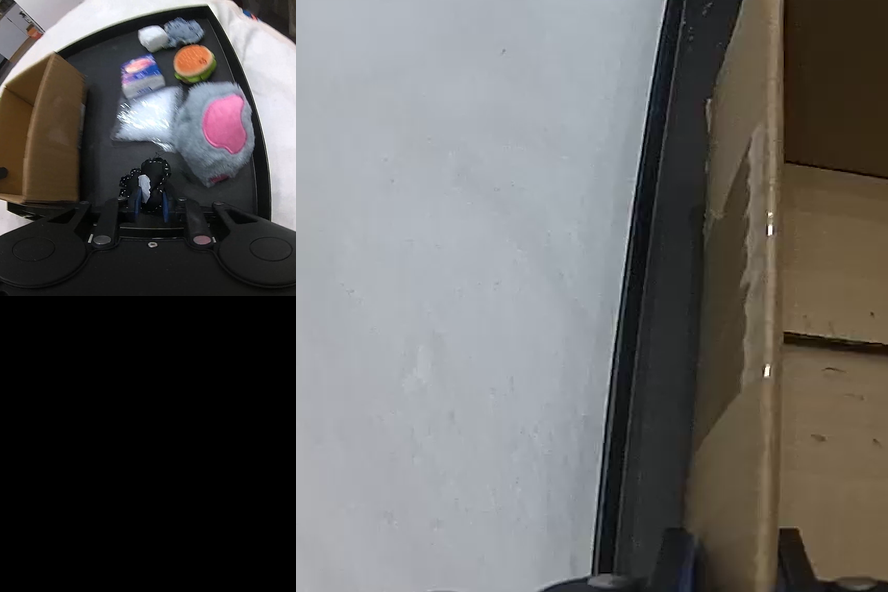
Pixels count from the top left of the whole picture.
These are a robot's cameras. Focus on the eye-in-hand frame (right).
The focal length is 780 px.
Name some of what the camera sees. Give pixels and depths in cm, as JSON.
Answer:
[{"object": "white cloth", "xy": [326, 292], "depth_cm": 27.1}]

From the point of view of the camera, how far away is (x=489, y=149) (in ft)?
0.973

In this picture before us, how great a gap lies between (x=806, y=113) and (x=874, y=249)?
0.049 metres

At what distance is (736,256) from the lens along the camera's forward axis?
17.3 cm

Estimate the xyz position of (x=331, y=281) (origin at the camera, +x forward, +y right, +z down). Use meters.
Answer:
(0.273, -0.095, -0.006)

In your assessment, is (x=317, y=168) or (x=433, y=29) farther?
(x=433, y=29)

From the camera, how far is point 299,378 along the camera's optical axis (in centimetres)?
25.5

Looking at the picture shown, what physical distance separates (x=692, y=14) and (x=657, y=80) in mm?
80

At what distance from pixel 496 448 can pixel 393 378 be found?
4.4 centimetres

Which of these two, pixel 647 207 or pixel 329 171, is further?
pixel 329 171

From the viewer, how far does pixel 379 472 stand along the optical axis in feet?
0.775

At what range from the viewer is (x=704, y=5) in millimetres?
326

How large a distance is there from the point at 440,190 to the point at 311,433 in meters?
0.101

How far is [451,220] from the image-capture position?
0.922 feet

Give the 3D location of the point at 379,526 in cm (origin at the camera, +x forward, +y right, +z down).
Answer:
(22.8, -6.8, 7.0)

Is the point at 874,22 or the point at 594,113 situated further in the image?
the point at 594,113

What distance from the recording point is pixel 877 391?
0.714 ft

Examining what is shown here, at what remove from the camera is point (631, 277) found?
0.228 meters
